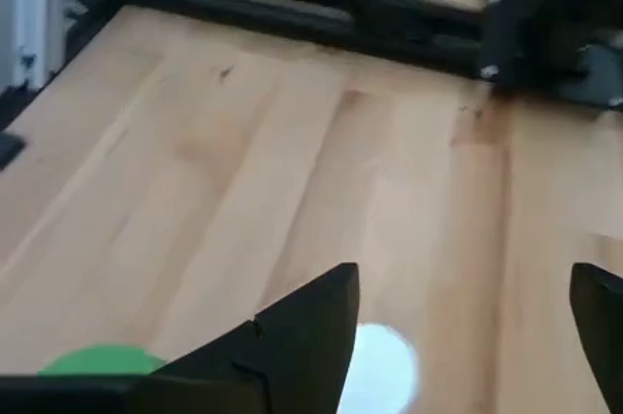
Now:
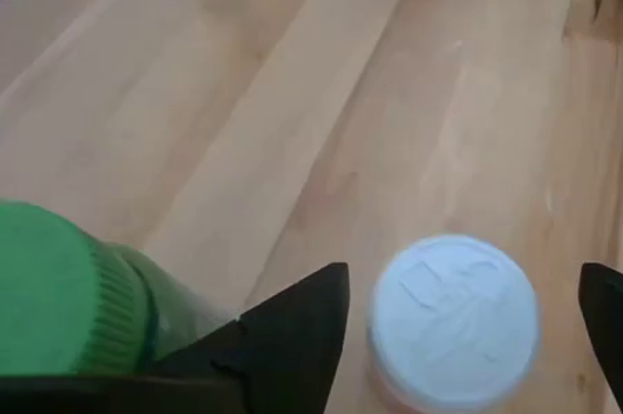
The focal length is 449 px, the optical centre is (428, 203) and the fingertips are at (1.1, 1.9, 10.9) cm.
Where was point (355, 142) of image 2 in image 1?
[302, 248]
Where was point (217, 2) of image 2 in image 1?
[185, 147]
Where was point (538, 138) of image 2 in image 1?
[436, 228]
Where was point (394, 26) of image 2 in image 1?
[324, 152]
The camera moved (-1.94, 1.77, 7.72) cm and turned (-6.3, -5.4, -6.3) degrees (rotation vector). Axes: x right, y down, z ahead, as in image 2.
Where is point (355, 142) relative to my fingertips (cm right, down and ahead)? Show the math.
In image 1: (302, 248)
Lens distortion: small
With the camera's turn undone = (302, 248) rotated by (6.3, 5.4, 6.3) degrees = (346, 187)
Shift in y = 187 - 142 = 45 px
Pixels from centre = 187 - 203 = -16 px
Depth = (focal length * move down - pixels from centre * move ahead) / shift = (449 * 1.77 - (-16) * 7.72) / 45 = (794.73 - (-123.52)) / 45 = 918.25 / 45 = 20.4 cm
Right of the camera = (x - centre x) * depth / focal length = (355 - 428) * 20.4 / 449 = -3.3 cm
Down from the camera = (y - centre y) * depth / focal length = (142 - 203) * 20.4 / 449 = -2.8 cm
Offset = (right, down, depth) - fingertips = (-3.3, -2.8, 20.4) - (1.1, 1.9, 10.9) = (-4.4, -4.7, 9.5) cm
Between the fingers? no
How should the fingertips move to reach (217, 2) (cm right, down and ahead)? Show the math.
In image 1: (185, 147)
Lens distortion: small
With the camera's turn undone = (185, 147) rotated by (6.3, 5.4, 6.3) degrees = (242, 76)
Shift in y = 76 - 2 = 74 px
Pixels from centre = 76 - 203 = -127 px
Depth = (focal length * move down - pixels from centre * move ahead) / shift = (449 * 1.77 - (-127) * 7.72) / 74 = (794.73 - (-980.44)) / 74 = 1775.17 / 74 = 24.0 cm
Right of the camera = (x - centre x) * depth / focal length = (217 - 428) * 24.0 / 449 = -11.3 cm
Down from the camera = (y - centre y) * depth / focal length = (2 - 203) * 24.0 / 449 = -10.7 cm
Offset = (right, down, depth) - fingertips = (-11.3, -10.7, 24.0) - (1.1, 1.9, 10.9) = (-12.4, -12.6, 13.1) cm
Between the fingers? no
